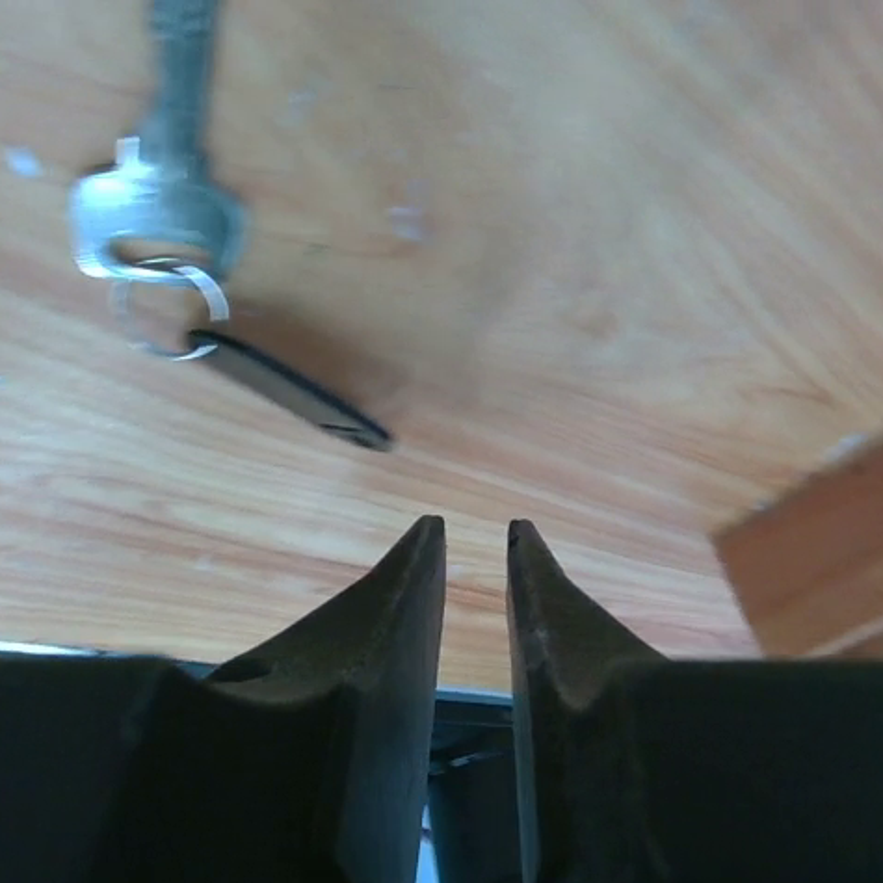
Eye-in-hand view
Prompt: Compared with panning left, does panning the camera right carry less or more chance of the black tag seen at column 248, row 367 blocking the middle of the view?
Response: Less.

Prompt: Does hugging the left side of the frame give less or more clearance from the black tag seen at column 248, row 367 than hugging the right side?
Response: Less.

